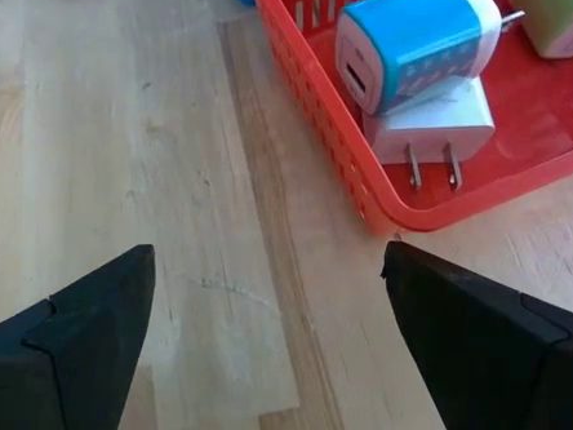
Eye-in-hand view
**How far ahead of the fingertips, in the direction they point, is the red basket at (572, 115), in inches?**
2.5 inches.

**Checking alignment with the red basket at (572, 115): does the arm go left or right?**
Right.

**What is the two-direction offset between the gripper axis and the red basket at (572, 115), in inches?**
Right: 4.5 inches, up: 1.2 inches.

